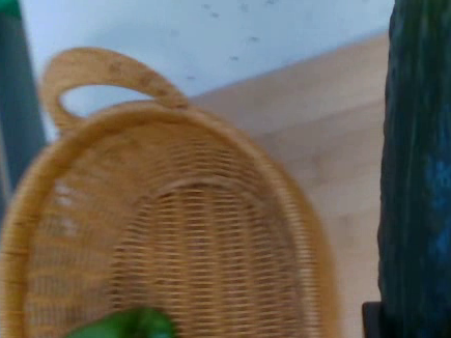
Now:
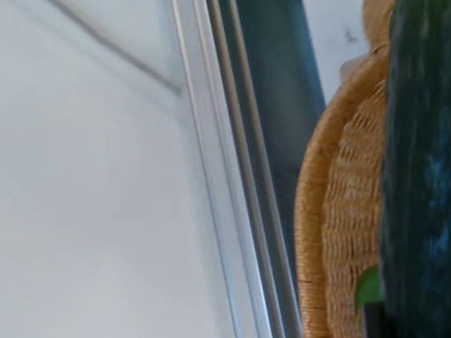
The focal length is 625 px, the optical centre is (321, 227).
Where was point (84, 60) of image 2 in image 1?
out of view
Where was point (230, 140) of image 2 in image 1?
out of view
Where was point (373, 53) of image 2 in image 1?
[60, 135]
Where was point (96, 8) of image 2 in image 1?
out of view
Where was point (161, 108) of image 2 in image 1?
out of view
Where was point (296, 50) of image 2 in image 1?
[31, 122]
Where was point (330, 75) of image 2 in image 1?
hidden
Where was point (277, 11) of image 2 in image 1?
[15, 85]
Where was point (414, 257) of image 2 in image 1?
moved
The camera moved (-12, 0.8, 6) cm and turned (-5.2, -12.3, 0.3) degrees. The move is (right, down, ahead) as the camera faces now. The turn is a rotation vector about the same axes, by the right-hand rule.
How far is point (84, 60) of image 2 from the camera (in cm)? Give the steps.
Same point in image 1: out of view, so can't triangulate
Depth ≈ 59.4 cm
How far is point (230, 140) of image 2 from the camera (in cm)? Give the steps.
Same point in image 1: out of view, so can't triangulate
Depth ≈ 59.5 cm
